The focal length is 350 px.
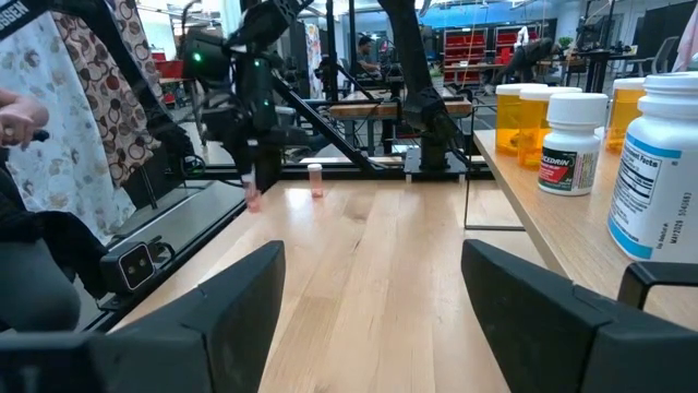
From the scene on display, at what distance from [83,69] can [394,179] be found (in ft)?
8.140

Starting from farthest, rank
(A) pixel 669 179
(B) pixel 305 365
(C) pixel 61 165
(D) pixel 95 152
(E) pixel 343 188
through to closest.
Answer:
(D) pixel 95 152 → (C) pixel 61 165 → (E) pixel 343 188 → (B) pixel 305 365 → (A) pixel 669 179

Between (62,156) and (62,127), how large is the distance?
0.179 metres

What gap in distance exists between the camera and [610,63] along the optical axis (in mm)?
3053

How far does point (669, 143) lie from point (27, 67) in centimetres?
264.8

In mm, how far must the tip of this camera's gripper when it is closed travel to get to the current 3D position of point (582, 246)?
140

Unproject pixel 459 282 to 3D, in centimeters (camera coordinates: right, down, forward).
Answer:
(12.6, 9.8, 40.8)

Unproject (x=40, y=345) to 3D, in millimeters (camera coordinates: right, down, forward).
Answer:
(-30, 14, 34)

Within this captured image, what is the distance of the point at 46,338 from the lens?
0.034m

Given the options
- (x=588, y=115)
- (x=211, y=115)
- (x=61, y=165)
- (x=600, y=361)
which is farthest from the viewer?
(x=61, y=165)

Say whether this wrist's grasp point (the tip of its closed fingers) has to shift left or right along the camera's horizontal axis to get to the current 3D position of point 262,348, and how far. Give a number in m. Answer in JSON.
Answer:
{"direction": "left", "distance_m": 0.032}

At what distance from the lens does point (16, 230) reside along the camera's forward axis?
38.4cm

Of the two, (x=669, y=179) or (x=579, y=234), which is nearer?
(x=669, y=179)

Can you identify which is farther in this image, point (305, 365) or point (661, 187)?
point (305, 365)

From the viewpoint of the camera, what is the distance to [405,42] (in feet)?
2.073

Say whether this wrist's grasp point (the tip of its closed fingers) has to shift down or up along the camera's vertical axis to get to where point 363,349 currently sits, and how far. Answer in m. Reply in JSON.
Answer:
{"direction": "down", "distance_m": 0.118}

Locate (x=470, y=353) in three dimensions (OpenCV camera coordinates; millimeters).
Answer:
(105, 136, 307)

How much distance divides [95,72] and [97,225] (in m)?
1.038

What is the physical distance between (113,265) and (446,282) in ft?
1.227

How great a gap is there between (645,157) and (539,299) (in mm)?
132

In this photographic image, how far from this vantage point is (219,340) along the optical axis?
0.202 ft

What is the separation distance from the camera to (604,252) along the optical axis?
0.593 feet

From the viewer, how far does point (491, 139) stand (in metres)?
0.429

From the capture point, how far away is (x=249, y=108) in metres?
0.538

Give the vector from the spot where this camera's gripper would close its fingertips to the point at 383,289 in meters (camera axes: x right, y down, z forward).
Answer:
(0.026, 0.086, 0.293)

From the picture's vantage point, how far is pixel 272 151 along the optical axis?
1.878 feet

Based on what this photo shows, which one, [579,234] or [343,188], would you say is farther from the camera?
[343,188]
